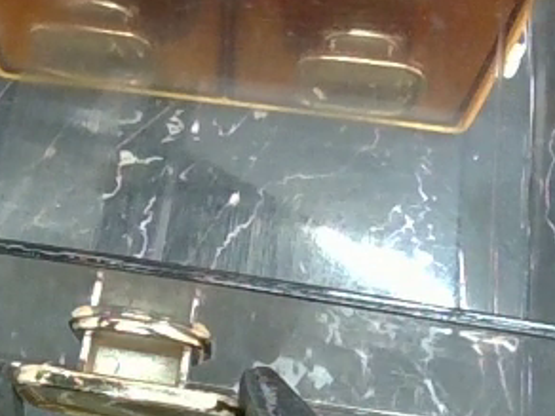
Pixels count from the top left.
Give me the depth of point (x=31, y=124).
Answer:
Approximately 28.6 cm
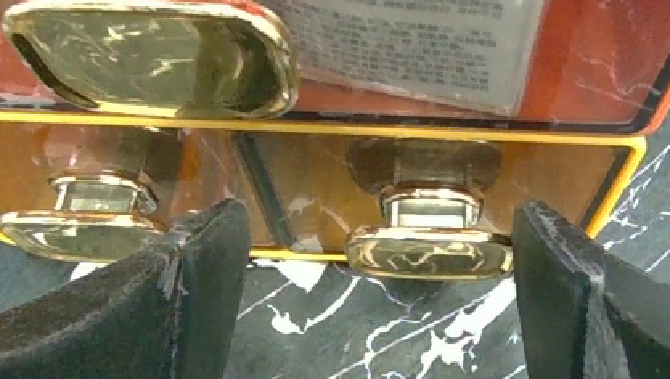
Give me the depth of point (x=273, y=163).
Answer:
Approximately 15.3 cm
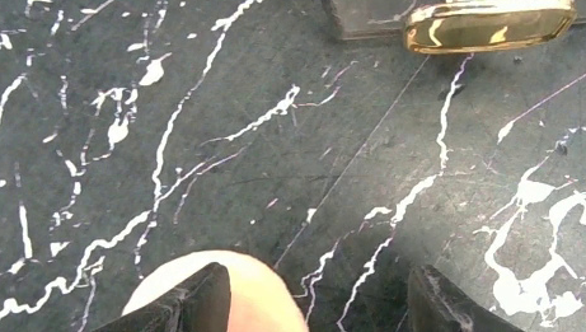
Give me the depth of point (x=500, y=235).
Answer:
Approximately 15.6 cm
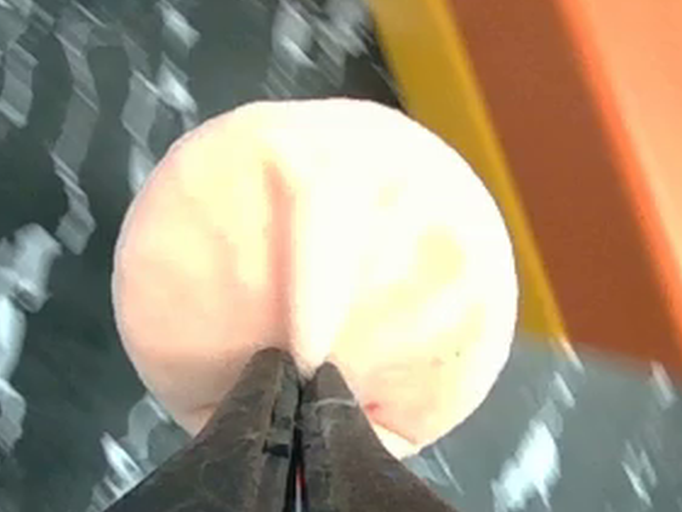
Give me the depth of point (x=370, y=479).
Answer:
Approximately 9.7 cm
